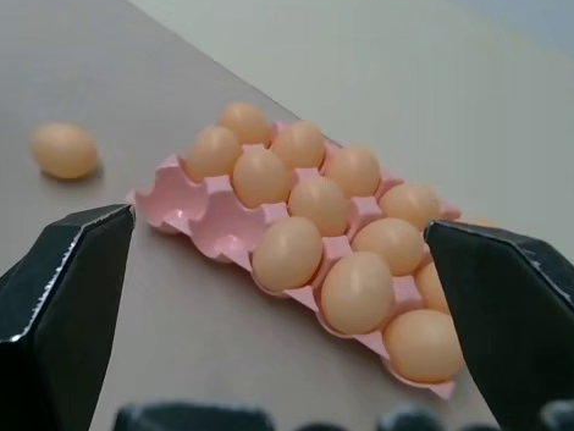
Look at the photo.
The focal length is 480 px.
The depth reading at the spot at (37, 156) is 32.8 cm.
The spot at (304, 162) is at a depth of 35.7 cm.
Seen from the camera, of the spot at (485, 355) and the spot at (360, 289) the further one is the spot at (360, 289).
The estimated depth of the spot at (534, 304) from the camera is 7.3 cm.
